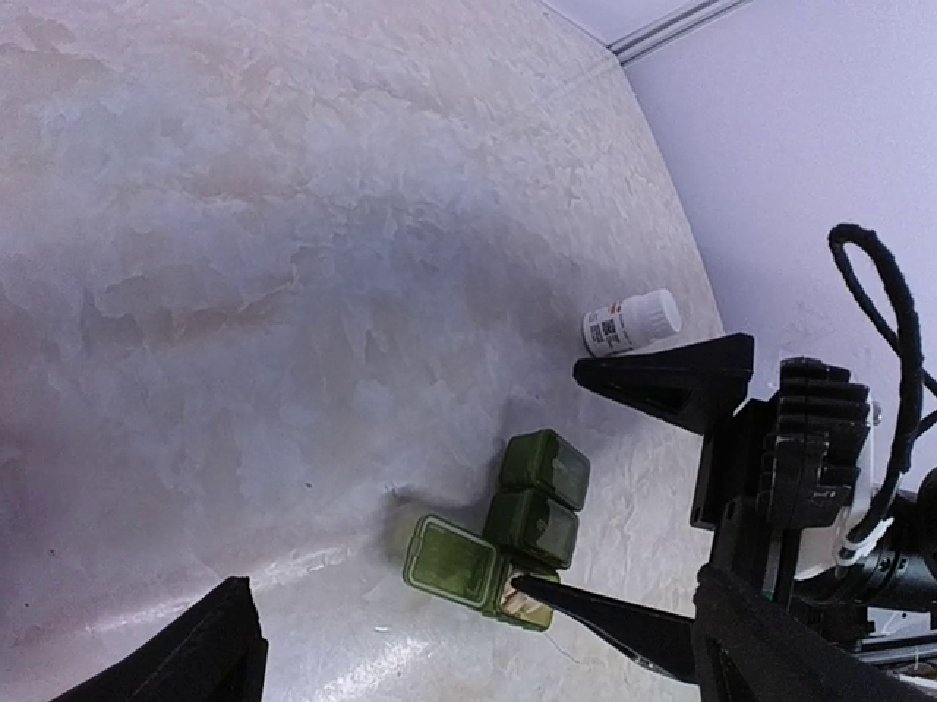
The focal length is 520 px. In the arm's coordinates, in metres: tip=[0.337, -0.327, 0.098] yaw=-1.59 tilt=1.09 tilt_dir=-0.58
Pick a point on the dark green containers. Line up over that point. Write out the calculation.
Dark green containers: at (539, 497)
Where the gripper would land: (282, 581)
Gap right in the picture ≈ 0.103 m
Gap up in the picture ≈ 0.034 m
Picture right, in the arm's axes = (cos(yaw), sin(yaw)) = (cos(-1.59), sin(-1.59)) = (-0.019, -1.000)
Picture up, in the arm's axes = (-sin(yaw), cos(yaw)) = (1.000, -0.019)
Move = gap right * picture right + gap up * picture up = 0.103 * (-0.019, -1.000) + 0.034 * (1.000, -0.019) = (0.032, -0.104) m
New position = tip + move = (0.337, -0.327) + (0.032, -0.104) = (0.369, -0.431) m
Distance to move = sqrt(0.032^2 + (-0.104)^2) = 0.109 m
Lined up to begin with (within 0.02 m)? 0.109 >= 0.02, so no
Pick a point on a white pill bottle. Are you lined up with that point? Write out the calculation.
White pill bottle: at (630, 322)
Where the gripper would land: (282, 581)
Gap right in the picture ≈ 0.192 m
Gap up in the picture ≈ 0.144 m
Picture right, in the arm's axes = (cos(yaw), sin(yaw)) = (cos(-1.59), sin(-1.59)) = (-0.019, -1.000)
Picture up, in the arm's axes = (-sin(yaw), cos(yaw)) = (1.000, -0.019)
Move = gap right * picture right + gap up * picture up = 0.192 * (-0.019, -1.000) + 0.144 * (1.000, -0.019) = (0.140, -0.195) m
New position = tip + move = (0.337, -0.327) + (0.140, -0.195) = (0.477, -0.522) m
Distance to move = sqrt(0.140^2 + (-0.195)^2) = 0.240 m
Lined up (within 0.02 m)? 0.240 >= 0.02, so no
